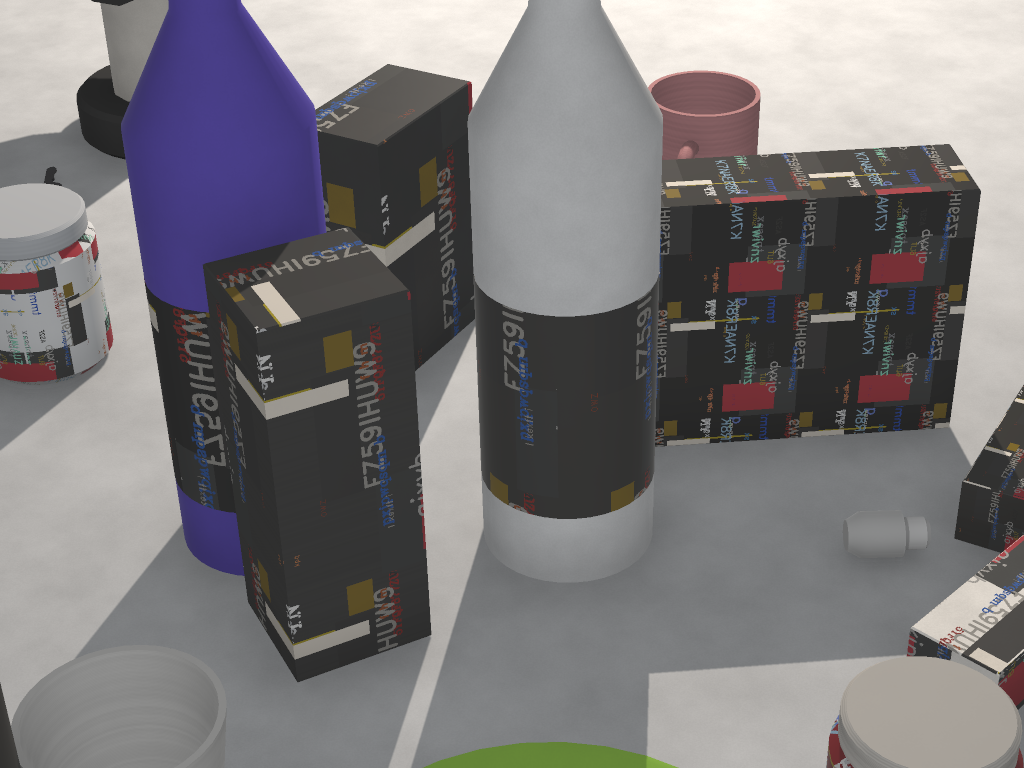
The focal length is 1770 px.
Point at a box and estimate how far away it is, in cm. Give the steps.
Position in the image: (811, 293)
Opposite edges: (808, 152), (824, 435)
Apparent size = √((824 − 808)² + (435 − 152)²) = 283 px
Physical size ≈ 15.8 cm
Distance = focal length × physical size ÷ apparent size = 1770 × 15.8 ÷ 283 = 98.8 cm
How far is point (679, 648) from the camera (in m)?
0.843
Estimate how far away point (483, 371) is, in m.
0.850
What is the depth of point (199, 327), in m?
0.818
